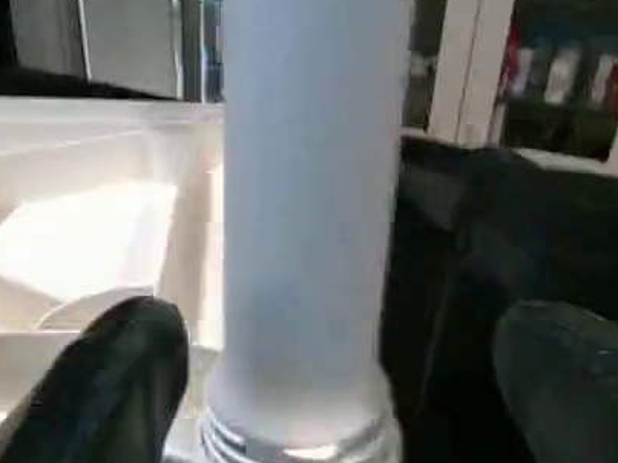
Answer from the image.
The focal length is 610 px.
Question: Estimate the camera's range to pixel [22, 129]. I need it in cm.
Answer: ~42.1 centimetres

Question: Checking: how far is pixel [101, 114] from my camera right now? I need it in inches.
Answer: ~17.1 inches

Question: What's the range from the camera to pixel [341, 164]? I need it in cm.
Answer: ~13.8 centimetres

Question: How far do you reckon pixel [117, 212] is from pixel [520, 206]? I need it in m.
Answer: ~0.264 metres

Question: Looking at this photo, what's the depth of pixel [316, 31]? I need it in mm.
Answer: ~129 millimetres

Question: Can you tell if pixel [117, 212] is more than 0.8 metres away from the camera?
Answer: no

